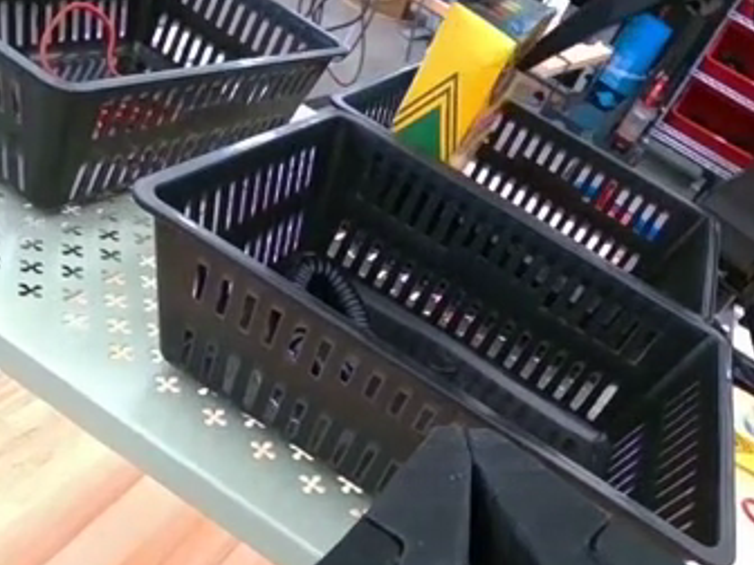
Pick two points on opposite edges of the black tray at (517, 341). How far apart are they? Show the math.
Real span ≈ 15.4 cm
Edge pixels: (148, 178), (730, 517)
Apparent span = sqrt((730 - 148)^2 + (517 - 178)^2) = 674 px
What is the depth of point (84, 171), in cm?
22.5
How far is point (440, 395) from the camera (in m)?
0.16
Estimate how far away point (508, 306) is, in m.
0.26
